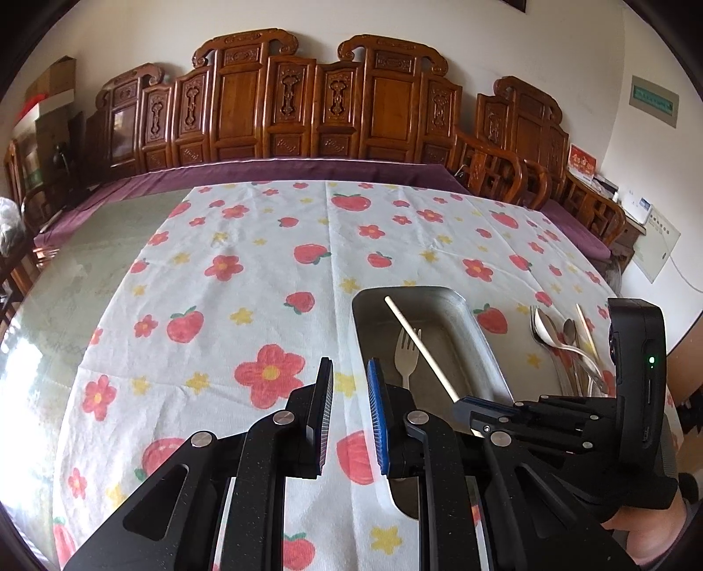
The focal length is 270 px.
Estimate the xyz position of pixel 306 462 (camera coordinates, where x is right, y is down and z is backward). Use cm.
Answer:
(-1.3, 4.7, -6.7)

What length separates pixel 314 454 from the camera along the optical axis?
0.070m

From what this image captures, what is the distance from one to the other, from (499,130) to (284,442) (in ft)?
5.142

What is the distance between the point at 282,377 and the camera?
245 mm

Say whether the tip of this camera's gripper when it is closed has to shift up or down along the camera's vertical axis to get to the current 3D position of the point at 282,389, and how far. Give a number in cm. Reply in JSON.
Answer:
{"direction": "down", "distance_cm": 4.9}

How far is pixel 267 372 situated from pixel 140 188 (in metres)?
1.140

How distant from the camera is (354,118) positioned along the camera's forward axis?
1016 millimetres

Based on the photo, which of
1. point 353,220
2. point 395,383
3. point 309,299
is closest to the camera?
point 395,383

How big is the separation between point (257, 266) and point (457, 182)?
0.977 metres

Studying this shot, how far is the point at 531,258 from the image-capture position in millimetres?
456

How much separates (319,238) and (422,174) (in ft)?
2.662

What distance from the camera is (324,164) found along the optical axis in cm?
99.9

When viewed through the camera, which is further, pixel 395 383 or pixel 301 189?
pixel 301 189

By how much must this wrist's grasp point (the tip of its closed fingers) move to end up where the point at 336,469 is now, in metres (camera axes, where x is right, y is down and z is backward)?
(-0.012, 0.104, -0.058)

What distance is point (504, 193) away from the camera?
0.810 metres

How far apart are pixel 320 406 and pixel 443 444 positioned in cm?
4.4

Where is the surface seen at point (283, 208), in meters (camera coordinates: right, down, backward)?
(-0.127, -0.169, -0.476)

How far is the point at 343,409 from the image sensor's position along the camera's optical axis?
22.8 cm

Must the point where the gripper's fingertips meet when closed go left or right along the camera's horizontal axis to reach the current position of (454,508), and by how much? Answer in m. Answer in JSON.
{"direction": "right", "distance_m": 0.023}

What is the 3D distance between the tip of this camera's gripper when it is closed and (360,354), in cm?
7.6

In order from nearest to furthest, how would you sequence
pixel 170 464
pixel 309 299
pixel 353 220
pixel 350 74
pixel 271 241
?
pixel 170 464 < pixel 309 299 < pixel 271 241 < pixel 353 220 < pixel 350 74

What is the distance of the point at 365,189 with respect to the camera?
57.0cm

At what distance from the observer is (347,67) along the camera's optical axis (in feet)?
2.886

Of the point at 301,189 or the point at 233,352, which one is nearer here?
the point at 233,352

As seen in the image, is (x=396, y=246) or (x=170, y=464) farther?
(x=396, y=246)

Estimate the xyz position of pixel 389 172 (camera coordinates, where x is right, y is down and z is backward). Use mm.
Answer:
(153, -504, -988)

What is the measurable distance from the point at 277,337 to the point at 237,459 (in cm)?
21.4
